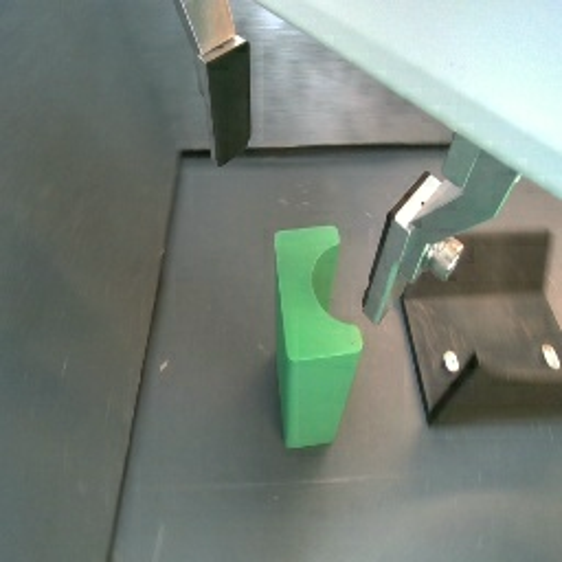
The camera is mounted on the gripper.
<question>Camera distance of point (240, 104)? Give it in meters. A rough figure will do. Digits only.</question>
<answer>0.17</answer>
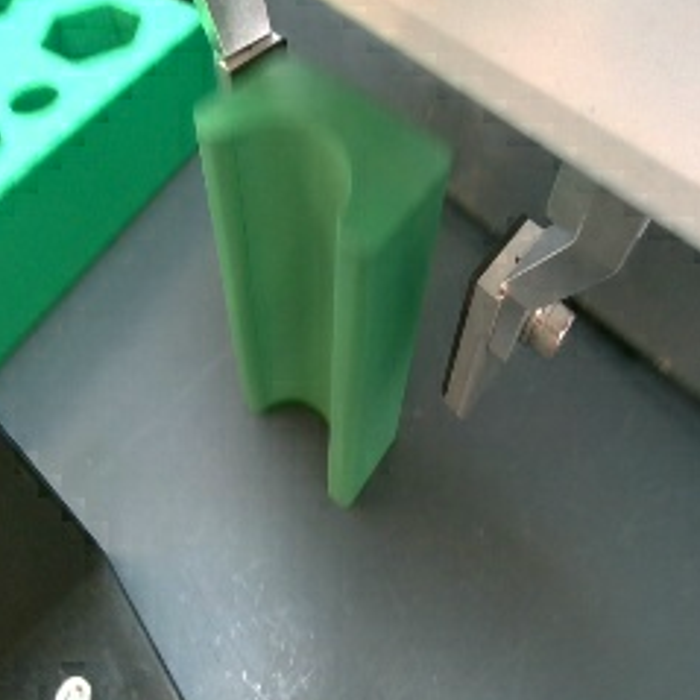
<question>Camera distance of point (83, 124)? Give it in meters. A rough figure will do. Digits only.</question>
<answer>0.20</answer>
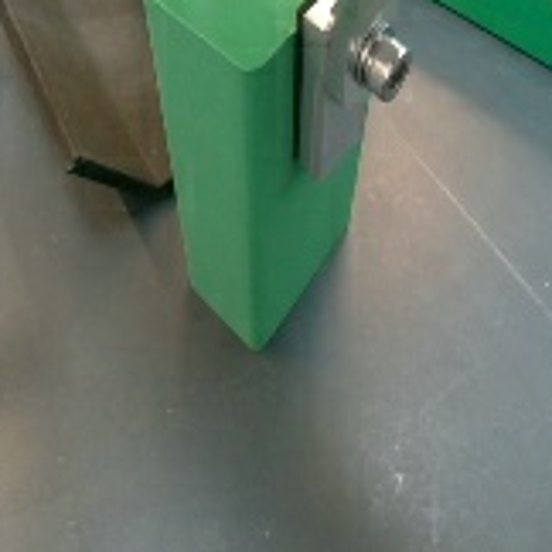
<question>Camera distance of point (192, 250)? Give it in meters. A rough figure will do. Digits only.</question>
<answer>0.19</answer>
